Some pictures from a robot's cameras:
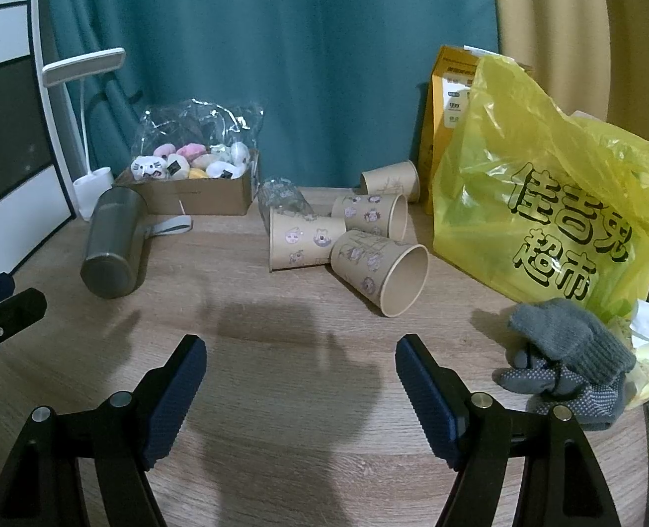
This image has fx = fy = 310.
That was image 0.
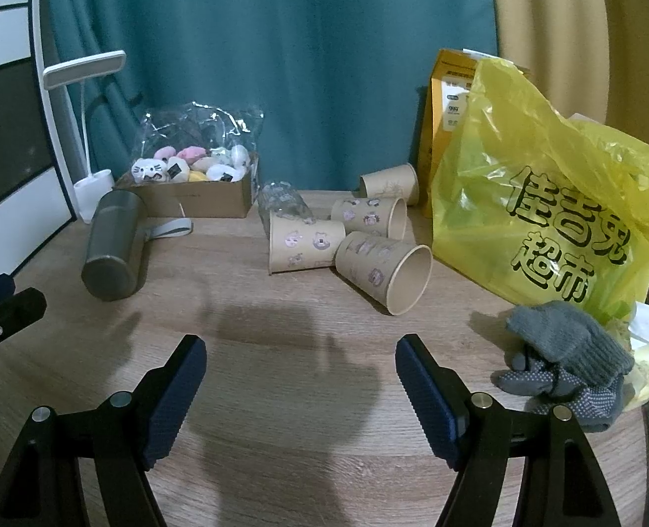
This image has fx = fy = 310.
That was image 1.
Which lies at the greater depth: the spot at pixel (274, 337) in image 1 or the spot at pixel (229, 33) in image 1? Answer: the spot at pixel (229, 33) in image 1
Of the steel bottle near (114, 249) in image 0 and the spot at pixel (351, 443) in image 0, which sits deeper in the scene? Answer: The more distant is the steel bottle near (114, 249) in image 0.
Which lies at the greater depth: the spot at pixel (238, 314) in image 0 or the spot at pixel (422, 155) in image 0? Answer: The spot at pixel (422, 155) in image 0.
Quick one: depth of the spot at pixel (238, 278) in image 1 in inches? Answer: Approximately 13.6 inches.
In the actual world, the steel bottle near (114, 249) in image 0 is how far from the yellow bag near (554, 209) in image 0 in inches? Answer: Best guess: 19.1 inches.
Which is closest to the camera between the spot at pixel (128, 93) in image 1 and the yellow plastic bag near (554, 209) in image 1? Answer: The closer one is the yellow plastic bag near (554, 209) in image 1.
